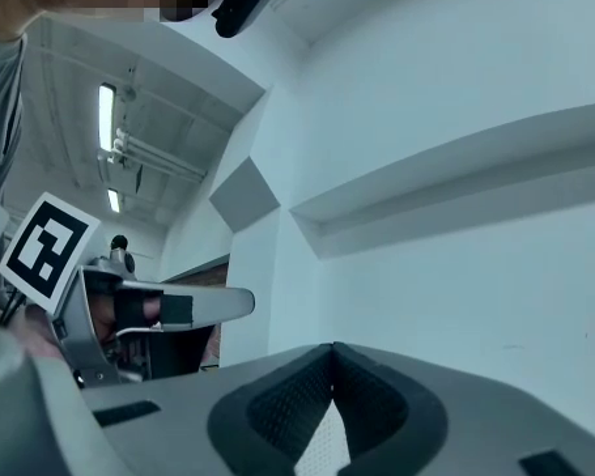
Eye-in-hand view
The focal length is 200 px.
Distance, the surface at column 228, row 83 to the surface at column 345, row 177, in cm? 85.6 cm
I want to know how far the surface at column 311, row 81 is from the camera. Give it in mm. 841 mm
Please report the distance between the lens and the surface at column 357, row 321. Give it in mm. 488 mm
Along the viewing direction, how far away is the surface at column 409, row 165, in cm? 43.8 cm
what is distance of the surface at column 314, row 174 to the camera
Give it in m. 0.569 m
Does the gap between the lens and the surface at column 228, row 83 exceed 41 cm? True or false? true
